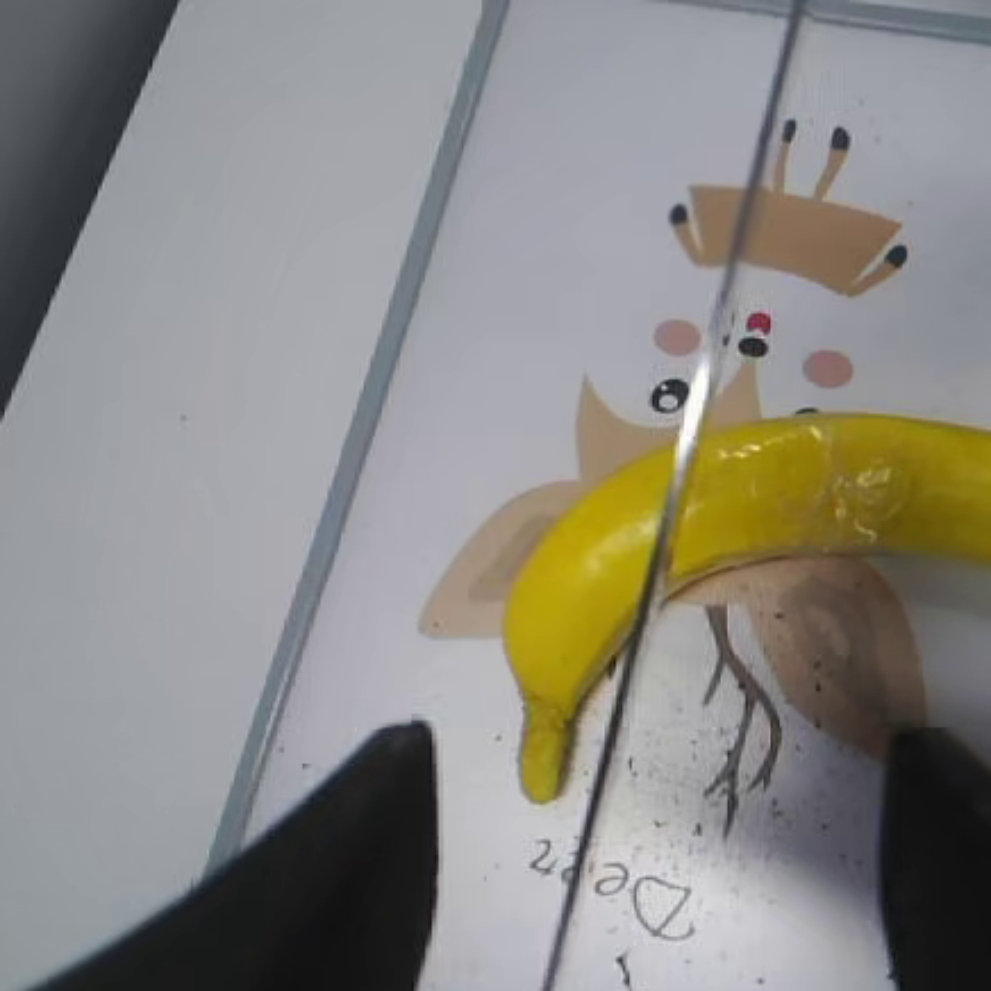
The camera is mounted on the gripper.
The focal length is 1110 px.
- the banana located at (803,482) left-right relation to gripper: Right
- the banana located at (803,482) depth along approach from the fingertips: 15.0 cm
